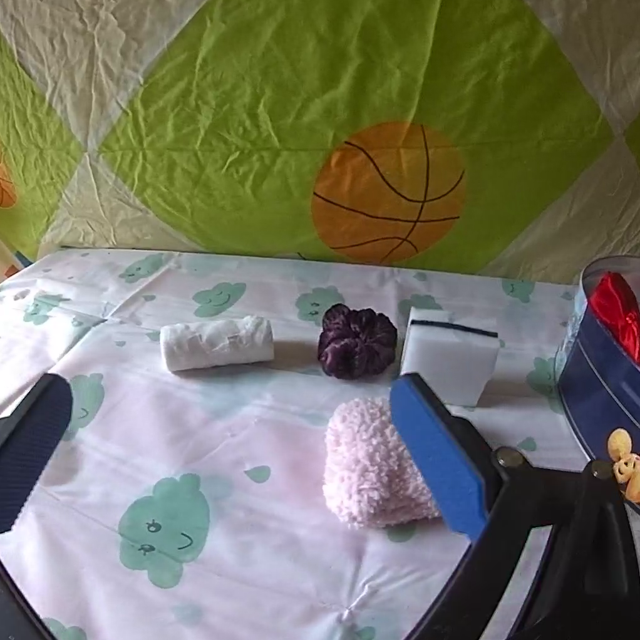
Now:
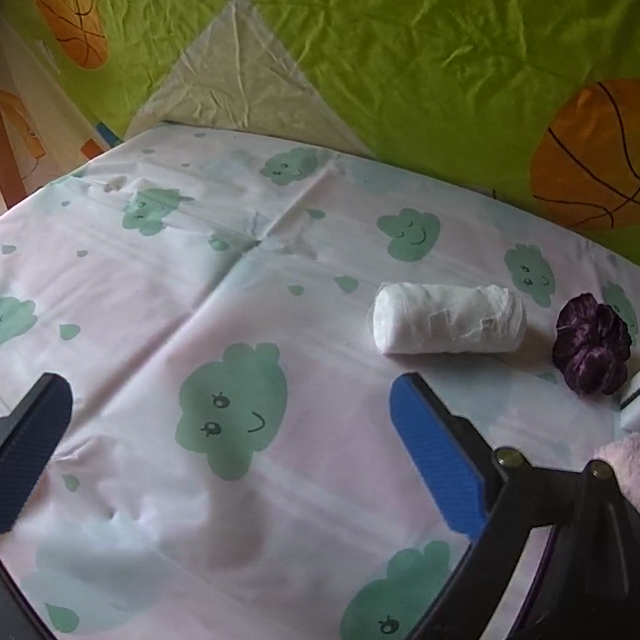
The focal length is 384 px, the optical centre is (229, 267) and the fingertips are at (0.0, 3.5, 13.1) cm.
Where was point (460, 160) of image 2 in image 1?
[261, 237]
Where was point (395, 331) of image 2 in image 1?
[165, 353]
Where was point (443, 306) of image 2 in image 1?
[196, 332]
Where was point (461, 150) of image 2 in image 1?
[258, 229]
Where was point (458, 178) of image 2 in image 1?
[267, 252]
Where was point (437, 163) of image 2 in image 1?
[246, 244]
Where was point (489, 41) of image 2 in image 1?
[250, 144]
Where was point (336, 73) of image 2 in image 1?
[158, 195]
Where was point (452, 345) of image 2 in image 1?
[212, 358]
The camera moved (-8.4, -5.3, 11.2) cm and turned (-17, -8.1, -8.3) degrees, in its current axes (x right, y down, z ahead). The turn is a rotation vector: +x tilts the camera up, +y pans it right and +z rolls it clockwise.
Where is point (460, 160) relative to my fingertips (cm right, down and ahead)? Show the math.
In image 1: (261, 237)
Lens distortion: too large to triangulate
Depth ≈ 25.6 cm
Right of the camera ≈ 18.4 cm
Down from the camera ≈ -8.5 cm
Offset = (right, down, depth) − fingertips = (18.4, -8.5, 25.6) − (0.0, 3.5, 13.1) = (18.4, -12.0, 12.5) cm
Between the fingers? no
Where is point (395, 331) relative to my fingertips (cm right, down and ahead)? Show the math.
In image 1: (165, 353)
Lens distortion: too large to triangulate
Depth ≈ 15.8 cm
Right of the camera ≈ 7.4 cm
Down from the camera ≈ 2.9 cm
Offset = (right, down, depth) − fingertips = (7.4, 2.9, 15.8) − (0.0, 3.5, 13.1) = (7.4, -0.6, 2.7) cm
Between the fingers? no
